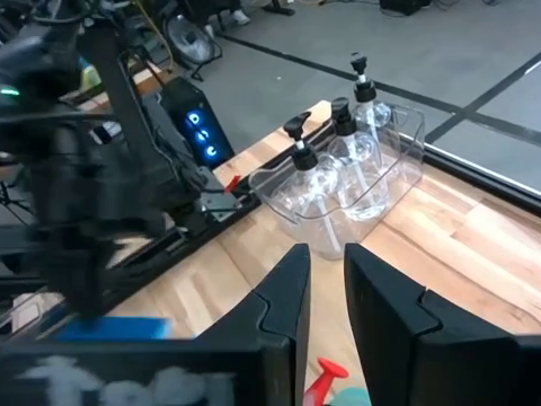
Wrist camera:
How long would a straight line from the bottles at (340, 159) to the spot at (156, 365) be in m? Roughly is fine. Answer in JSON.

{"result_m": 0.5}

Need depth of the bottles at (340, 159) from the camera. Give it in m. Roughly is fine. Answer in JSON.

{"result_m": 0.5}

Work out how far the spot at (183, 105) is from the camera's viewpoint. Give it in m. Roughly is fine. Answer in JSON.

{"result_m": 2.1}

